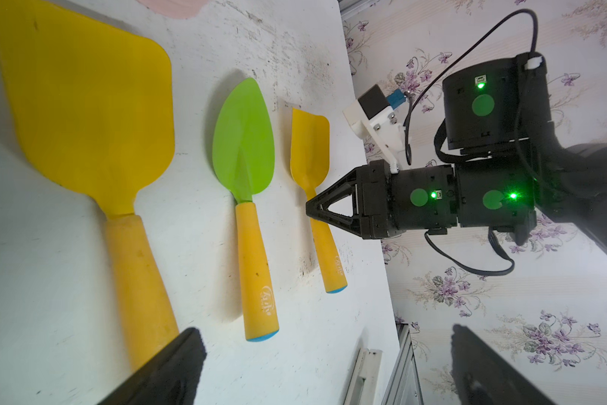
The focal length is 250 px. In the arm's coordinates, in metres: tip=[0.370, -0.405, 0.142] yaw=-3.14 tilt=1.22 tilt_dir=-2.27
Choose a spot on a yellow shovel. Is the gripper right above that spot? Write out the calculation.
Yellow shovel: at (310, 126)
Where the gripper would land: (173, 323)
Gap right in the picture ≈ 0.124 m
Gap up in the picture ≈ 0.195 m
Picture right, in the arm's axes = (cos(yaw), sin(yaw)) = (cos(-3.14), sin(-3.14)) = (-1.000, -0.002)
Picture up, in the arm's axes = (-sin(yaw), cos(yaw)) = (0.002, -1.000)
Move = gap right · picture right + gap up · picture up = 0.124 · (-1.000, -0.002) + 0.195 · (0.002, -1.000) = (-0.124, -0.195) m
Target = tip + move = (0.370, -0.405) + (-0.124, -0.195) = (0.246, -0.600) m
Length of the move = √((-0.124)² + (-0.195)²) = 0.231 m
Lined up (within 0.02 m)? 0.231 ≥ 0.02, so no
